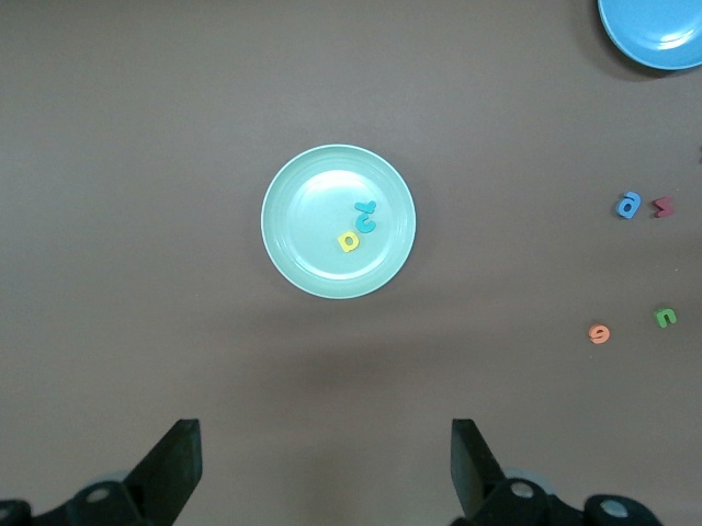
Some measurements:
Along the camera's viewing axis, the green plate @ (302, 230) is 22 inches out.
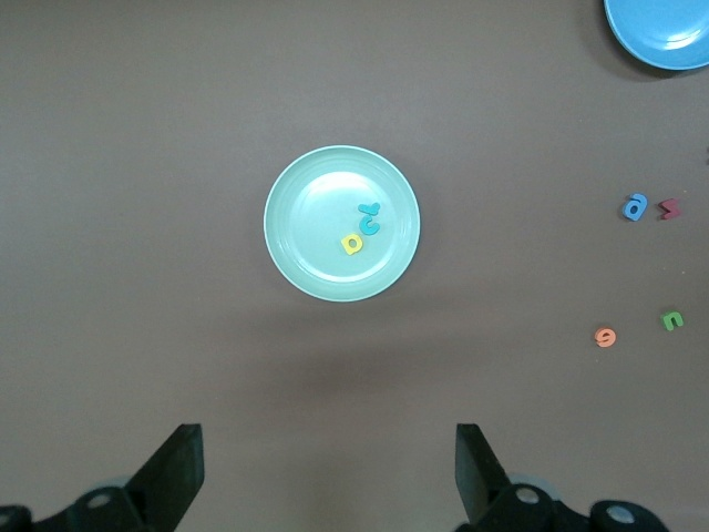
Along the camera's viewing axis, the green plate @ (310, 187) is 22 inches out.
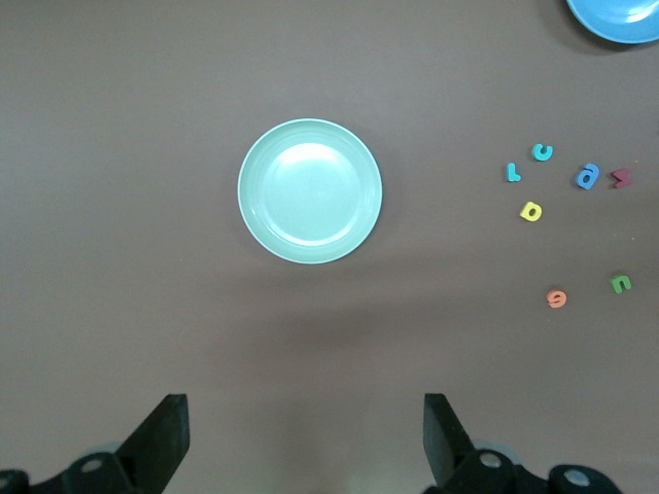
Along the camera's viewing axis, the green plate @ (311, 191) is 22 inches out.
